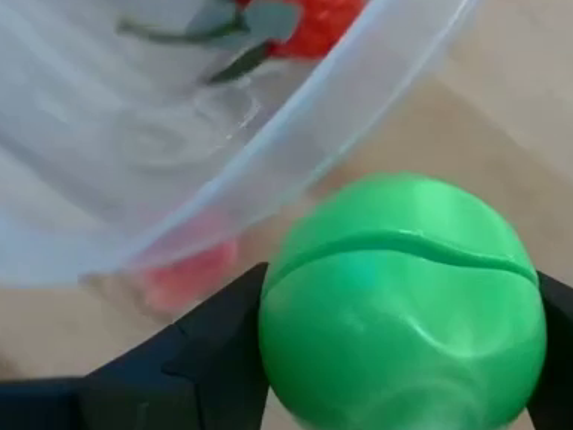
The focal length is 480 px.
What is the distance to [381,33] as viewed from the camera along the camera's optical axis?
0.383 ft

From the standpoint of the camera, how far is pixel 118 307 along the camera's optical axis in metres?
0.15

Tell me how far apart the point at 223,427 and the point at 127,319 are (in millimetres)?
86

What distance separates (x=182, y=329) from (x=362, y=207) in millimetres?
34

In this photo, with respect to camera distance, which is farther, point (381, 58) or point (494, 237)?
point (381, 58)

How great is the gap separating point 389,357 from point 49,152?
0.12 metres

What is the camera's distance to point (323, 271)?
0.07 metres

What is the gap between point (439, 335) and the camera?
0.07m

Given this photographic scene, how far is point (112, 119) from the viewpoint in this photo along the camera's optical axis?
13.8 cm

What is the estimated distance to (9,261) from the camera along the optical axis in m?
0.16

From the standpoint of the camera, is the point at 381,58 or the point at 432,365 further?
the point at 381,58

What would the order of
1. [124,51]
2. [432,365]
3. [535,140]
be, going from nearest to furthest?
[432,365] → [535,140] → [124,51]

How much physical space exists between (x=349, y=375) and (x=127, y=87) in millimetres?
102

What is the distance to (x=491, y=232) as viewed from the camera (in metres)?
0.08

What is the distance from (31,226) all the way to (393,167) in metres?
0.11

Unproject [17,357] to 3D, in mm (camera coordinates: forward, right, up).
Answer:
(163, -83, -44)

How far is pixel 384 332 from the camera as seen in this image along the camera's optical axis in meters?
0.07

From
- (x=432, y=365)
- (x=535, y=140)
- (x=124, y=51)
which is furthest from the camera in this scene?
(x=124, y=51)

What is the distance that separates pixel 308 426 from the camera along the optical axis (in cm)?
7.7

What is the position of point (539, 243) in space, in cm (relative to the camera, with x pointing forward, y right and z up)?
(11.7, 6.5, -0.7)

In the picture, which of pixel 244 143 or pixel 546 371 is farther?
pixel 244 143

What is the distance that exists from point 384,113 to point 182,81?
54 millimetres

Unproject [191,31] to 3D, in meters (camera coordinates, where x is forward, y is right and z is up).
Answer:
(0.126, -0.024, 0.047)
